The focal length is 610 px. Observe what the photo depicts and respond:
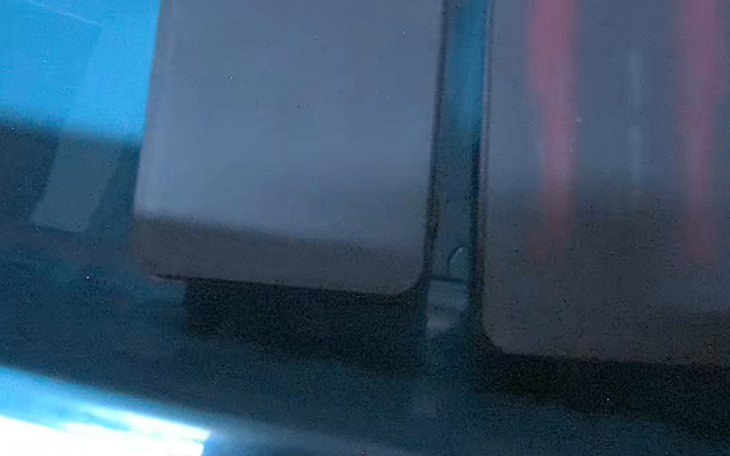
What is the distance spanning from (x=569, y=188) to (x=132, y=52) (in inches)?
4.87

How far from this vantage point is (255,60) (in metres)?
0.134

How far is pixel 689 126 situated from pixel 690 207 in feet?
0.052

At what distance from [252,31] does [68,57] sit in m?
0.071

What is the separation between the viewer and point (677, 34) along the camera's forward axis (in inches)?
4.97

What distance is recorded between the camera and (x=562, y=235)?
0.401ft

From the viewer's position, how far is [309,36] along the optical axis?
0.439 feet

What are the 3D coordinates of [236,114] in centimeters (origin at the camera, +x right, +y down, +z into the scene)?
(-2.7, -2.3, 13.2)

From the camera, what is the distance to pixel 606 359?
0.119 meters

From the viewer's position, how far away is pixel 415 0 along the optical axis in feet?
0.437

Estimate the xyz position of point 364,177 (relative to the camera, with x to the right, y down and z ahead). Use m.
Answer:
(0.000, -0.010, 0.128)

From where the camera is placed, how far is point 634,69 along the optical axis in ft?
0.413

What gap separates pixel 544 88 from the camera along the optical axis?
0.417 feet

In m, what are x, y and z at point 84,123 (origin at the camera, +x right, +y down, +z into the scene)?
(-0.078, -0.027, 0.171)

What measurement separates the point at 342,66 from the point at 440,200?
0.116ft

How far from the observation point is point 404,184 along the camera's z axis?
12.7cm

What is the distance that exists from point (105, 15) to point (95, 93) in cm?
2.1

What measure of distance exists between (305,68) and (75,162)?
78 mm
